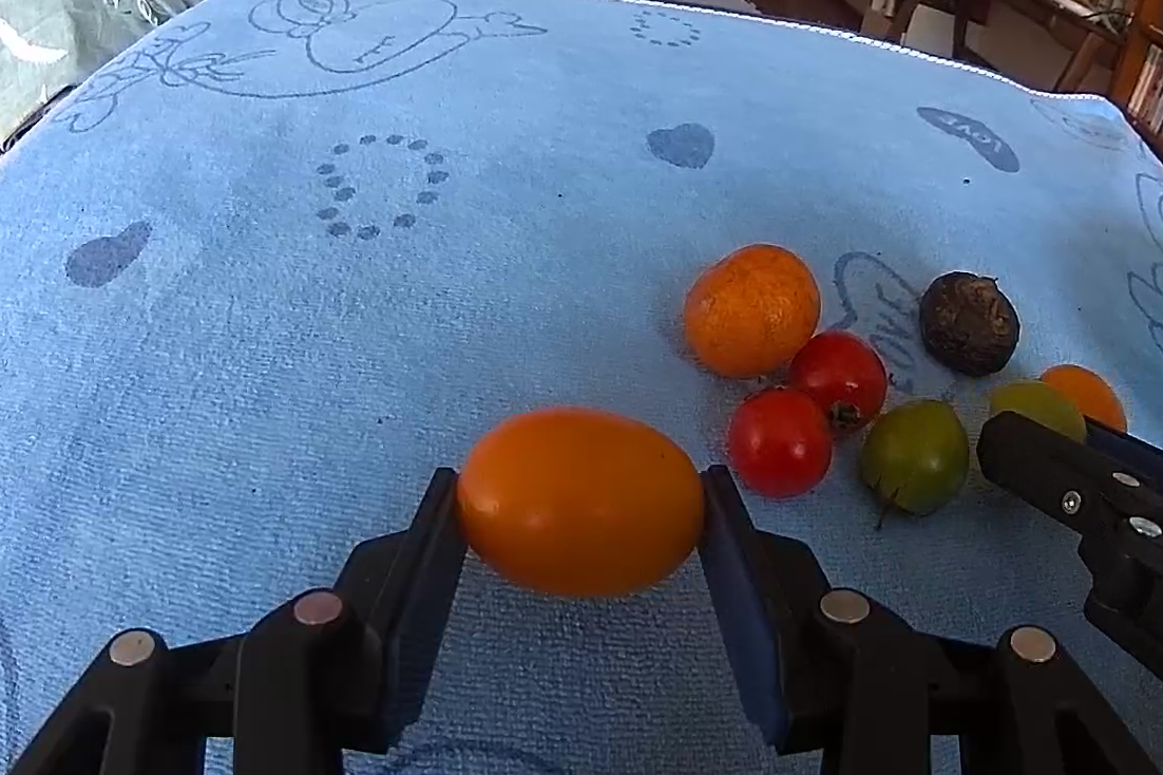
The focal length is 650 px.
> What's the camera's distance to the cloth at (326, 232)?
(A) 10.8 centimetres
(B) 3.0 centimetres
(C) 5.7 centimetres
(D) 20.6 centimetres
D
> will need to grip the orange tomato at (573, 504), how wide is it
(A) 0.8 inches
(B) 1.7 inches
B
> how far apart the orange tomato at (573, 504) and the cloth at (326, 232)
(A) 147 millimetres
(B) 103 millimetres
A
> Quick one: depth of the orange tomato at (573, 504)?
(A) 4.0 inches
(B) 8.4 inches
A
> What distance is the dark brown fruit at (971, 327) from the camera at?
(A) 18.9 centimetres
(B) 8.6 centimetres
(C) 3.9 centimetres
A
